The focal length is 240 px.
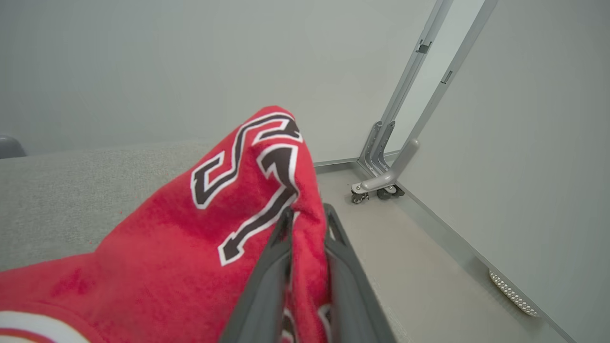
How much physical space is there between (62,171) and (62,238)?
0.09 metres

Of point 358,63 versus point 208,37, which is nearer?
point 208,37

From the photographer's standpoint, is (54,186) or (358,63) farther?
(358,63)

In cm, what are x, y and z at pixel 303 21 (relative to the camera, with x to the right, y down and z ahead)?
(-0.2, -36.1, 49.8)

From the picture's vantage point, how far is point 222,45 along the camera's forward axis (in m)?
0.47

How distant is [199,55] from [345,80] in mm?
367

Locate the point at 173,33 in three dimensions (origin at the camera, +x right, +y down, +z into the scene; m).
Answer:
(-0.241, -0.290, 0.426)

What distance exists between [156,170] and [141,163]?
0.02m

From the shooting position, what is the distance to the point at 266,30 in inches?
18.99

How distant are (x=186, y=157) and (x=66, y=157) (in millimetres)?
110

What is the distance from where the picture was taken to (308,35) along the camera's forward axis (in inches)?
20.55

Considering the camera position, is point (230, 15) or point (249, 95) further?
point (249, 95)

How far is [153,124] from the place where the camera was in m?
0.52

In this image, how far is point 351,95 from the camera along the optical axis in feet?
2.25

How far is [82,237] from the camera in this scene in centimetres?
16.9

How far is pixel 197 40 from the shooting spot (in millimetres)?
448

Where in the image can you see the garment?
(190, 238)

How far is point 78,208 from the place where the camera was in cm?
18.6
